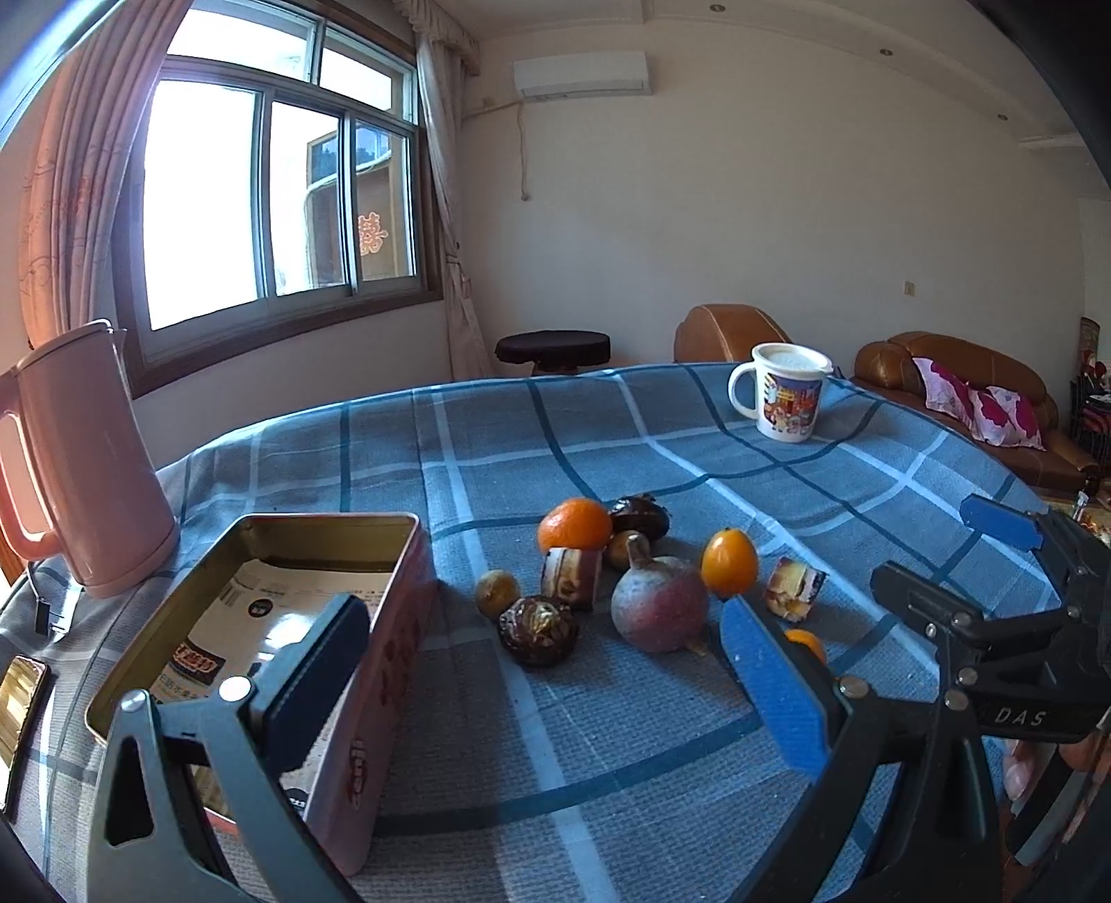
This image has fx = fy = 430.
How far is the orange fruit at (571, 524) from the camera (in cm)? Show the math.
Real span ≈ 4.5 cm
Opposite edges: (538, 527), (610, 521)
Span in pixels = √((610 − 538)² + (527 − 521)²) = 72 px
Distance from the camera = focal length × real span ÷ span in pixels = 430 × 4.5 ÷ 72 = 26.9 cm
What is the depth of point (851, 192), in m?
1.615
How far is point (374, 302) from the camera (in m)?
1.654
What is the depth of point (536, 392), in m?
0.459
